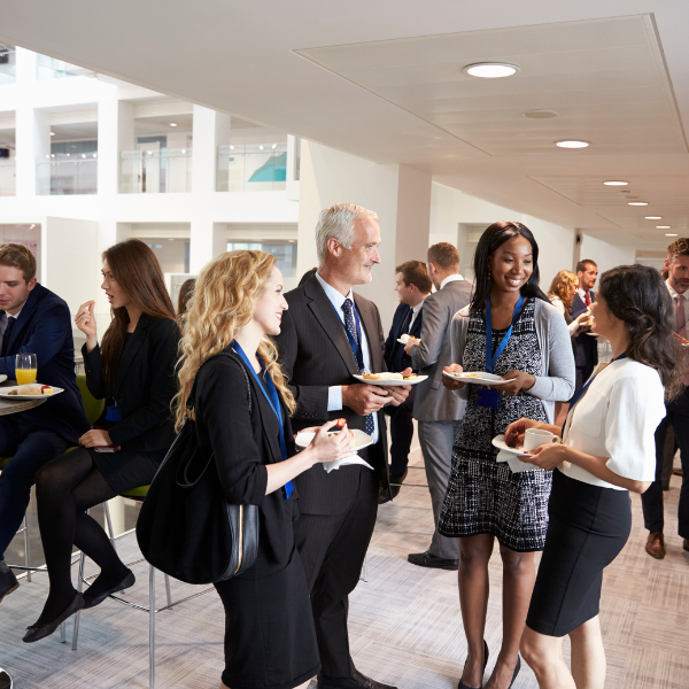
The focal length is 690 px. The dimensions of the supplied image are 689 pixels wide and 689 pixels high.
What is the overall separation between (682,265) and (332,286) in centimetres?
268

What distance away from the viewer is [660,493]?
393cm

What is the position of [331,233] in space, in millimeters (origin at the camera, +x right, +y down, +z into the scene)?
(-42, -354, 2209)

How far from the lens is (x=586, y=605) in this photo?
6.10ft

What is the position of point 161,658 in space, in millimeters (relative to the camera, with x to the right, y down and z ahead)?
(-722, 1238, 2729)

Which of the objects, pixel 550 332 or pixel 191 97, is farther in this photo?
pixel 191 97

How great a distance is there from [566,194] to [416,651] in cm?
602

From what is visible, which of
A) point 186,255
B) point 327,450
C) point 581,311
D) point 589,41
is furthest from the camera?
point 186,255

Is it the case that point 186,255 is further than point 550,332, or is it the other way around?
point 186,255

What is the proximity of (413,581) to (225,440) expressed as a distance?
2.32m

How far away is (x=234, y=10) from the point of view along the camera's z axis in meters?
2.43

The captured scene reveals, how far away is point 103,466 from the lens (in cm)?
267

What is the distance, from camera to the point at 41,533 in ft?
8.70

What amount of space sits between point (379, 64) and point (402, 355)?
6.91ft

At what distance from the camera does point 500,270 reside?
241cm

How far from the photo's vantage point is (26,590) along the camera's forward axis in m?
3.28

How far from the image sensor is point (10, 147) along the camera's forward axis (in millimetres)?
22922

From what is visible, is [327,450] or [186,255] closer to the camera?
[327,450]

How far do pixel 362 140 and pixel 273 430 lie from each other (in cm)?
347

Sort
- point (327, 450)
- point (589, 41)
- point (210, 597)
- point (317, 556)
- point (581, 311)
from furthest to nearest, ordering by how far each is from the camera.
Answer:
point (581, 311) > point (210, 597) > point (589, 41) > point (317, 556) > point (327, 450)

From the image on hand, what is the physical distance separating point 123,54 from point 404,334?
222 centimetres

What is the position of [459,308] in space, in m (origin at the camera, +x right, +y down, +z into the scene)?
(0.63, -0.20, 3.81)

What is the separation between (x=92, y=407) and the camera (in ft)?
10.3
